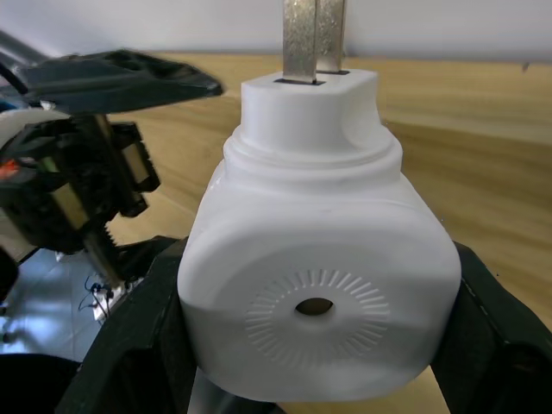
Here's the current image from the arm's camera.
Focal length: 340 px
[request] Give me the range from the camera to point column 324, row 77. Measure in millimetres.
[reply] 69 millimetres.
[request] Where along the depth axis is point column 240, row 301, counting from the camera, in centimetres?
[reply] 6.6 centimetres.
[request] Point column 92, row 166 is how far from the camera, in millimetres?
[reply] 154 millimetres.
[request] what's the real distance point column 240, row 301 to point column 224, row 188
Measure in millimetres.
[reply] 24 millimetres.
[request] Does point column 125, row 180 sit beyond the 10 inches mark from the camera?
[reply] No.
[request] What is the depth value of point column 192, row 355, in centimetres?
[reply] 7.4 centimetres.
